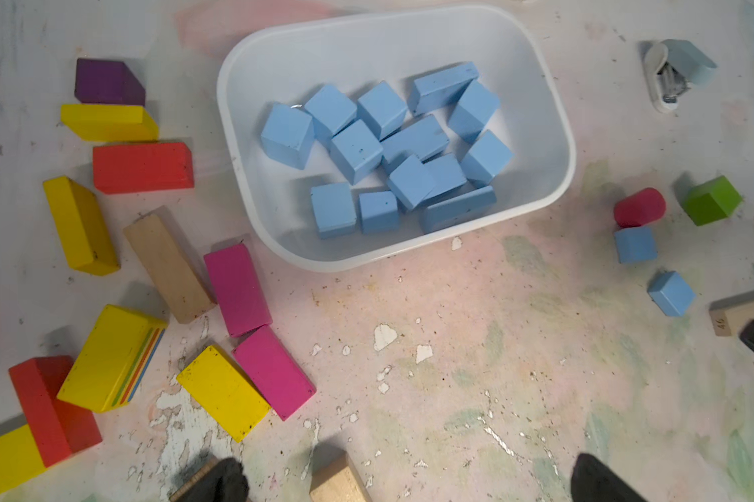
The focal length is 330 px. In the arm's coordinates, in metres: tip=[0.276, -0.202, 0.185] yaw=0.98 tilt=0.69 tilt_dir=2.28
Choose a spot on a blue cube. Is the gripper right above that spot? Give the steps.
Blue cube: pixel (671, 293)
Going straight down, the gripper lands at: (358, 382)
Error right in the picture ≈ 0.300 m
Error up in the picture ≈ 0.072 m
Picture right, in the arm's axes = (cos(yaw), sin(yaw)) = (cos(0.98), sin(0.98)) = (0.557, 0.830)
Picture up, in the arm's axes = (-sin(yaw), cos(yaw)) = (-0.830, 0.557)
Move = error right × picture right + error up × picture up = 0.300 × (0.557, 0.830) + 0.072 × (-0.830, 0.557) = (0.107, 0.289) m
Goal = tip + move = (0.276, -0.202) + (0.107, 0.289) = (0.383, 0.087) m
Distance to move = √(0.107² + 0.289²) = 0.308 m
Lined up (within 0.02 m)? 0.308 ≥ 0.02, so no
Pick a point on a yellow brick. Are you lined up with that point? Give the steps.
Yellow brick: pixel (212, 378)
Going straight down, the gripper lands at: (358, 382)
Error right in the picture ≈ -0.102 m
Error up in the picture ≈ 0.006 m
Picture right, in the arm's axes = (cos(yaw), sin(yaw)) = (cos(0.98), sin(0.98)) = (0.557, 0.830)
Picture up, in the arm's axes = (-sin(yaw), cos(yaw)) = (-0.830, 0.557)
Move = error right × picture right + error up × picture up = -0.102 × (0.557, 0.830) + 0.006 × (-0.830, 0.557) = (-0.062, -0.081) m
Goal = tip + move = (0.276, -0.202) + (-0.062, -0.081) = (0.214, -0.283) m
Distance to move = √((-0.062)² + (-0.081)²) = 0.102 m
Lined up (within 0.02 m)? 0.102 ≥ 0.02, so no
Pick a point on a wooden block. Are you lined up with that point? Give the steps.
Wooden block: pixel (162, 257)
Going straight down, the gripper lands at: (358, 382)
Error right in the picture ≈ -0.144 m
Error up in the picture ≈ 0.085 m
Picture right, in the arm's axes = (cos(yaw), sin(yaw)) = (cos(0.98), sin(0.98)) = (0.557, 0.830)
Picture up, in the arm's axes = (-sin(yaw), cos(yaw)) = (-0.830, 0.557)
Move = error right × picture right + error up × picture up = -0.144 × (0.557, 0.830) + 0.085 × (-0.830, 0.557) = (-0.151, -0.072) m
Goal = tip + move = (0.276, -0.202) + (-0.151, -0.072) = (0.125, -0.274) m
Distance to move = √((-0.151)² + (-0.072)²) = 0.167 m
Lined up (within 0.02 m)? 0.167 ≥ 0.02, so no
